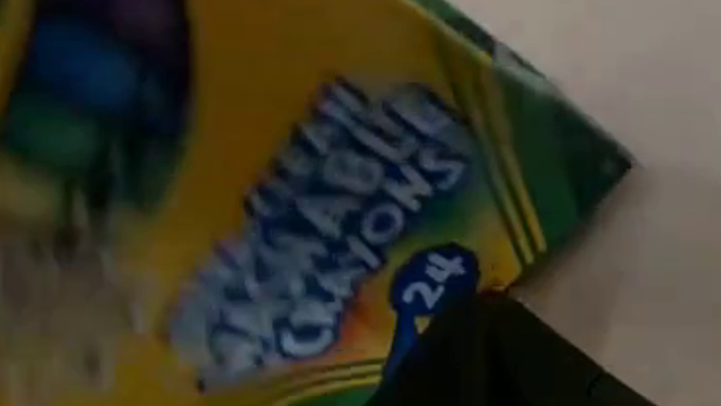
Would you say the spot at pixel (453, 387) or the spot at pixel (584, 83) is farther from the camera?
spot at pixel (584, 83)
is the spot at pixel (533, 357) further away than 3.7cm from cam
yep
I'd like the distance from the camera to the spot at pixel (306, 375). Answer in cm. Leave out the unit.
12.3
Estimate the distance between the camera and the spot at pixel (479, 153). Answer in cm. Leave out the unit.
11.0
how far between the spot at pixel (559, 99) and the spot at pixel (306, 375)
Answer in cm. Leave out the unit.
7.0
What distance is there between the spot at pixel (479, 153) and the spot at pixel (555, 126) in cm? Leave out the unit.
1.4
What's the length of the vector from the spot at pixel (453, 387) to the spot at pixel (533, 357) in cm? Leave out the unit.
1.4
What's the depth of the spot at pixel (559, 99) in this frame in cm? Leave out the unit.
10.9
